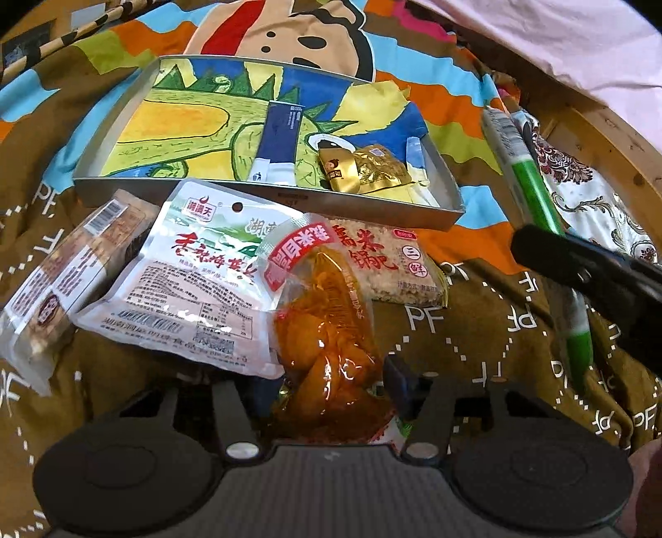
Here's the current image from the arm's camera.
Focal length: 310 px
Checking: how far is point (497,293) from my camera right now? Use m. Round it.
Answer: 0.24 m.
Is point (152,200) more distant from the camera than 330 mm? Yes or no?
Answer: No.
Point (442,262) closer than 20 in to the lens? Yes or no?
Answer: Yes.
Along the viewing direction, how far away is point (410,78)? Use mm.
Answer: About 410 mm.
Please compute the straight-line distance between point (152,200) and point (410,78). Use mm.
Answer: I get 443 mm.
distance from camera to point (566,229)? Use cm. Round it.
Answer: It's roughly 33 cm from the lens.
